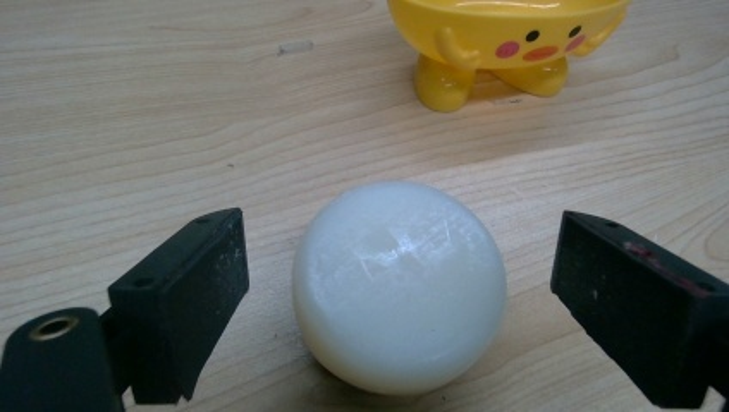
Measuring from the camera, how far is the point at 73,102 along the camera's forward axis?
7.35 inches

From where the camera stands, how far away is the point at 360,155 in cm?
17.9

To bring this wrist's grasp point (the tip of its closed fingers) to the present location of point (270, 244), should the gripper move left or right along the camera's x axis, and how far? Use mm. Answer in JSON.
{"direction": "left", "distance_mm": 47}

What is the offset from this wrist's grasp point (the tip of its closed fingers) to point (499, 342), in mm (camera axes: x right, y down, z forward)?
(39, 42, 21)

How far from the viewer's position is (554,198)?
17.2 cm

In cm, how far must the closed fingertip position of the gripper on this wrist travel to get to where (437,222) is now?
1.4

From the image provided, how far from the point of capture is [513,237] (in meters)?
0.159

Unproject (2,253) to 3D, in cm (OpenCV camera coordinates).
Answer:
(-13.8, 1.8, 14.1)

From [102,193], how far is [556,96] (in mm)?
235

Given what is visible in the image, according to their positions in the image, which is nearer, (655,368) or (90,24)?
(655,368)

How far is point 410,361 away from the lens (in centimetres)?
9.8

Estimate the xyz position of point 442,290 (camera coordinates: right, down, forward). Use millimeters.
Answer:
(22, 24, 105)

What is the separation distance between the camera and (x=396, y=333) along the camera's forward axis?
0.100m

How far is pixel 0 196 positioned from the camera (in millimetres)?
155

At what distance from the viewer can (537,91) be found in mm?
208

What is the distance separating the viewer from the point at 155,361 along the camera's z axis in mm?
64

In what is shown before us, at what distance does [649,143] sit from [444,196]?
0.145 meters

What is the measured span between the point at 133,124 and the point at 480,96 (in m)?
0.181

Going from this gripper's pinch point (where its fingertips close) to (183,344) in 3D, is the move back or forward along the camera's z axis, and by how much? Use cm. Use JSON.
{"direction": "back", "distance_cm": 4.7}

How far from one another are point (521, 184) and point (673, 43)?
181 mm

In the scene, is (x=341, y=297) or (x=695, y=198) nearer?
(x=341, y=297)

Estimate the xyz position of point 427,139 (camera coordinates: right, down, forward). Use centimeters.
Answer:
(3.1, -3.3, 18.7)

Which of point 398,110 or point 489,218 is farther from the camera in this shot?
point 398,110

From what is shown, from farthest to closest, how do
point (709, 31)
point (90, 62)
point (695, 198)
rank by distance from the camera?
point (709, 31), point (90, 62), point (695, 198)

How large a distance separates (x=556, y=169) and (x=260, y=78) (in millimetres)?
162

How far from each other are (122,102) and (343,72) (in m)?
0.116

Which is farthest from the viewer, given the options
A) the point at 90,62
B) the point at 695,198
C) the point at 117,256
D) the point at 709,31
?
the point at 709,31
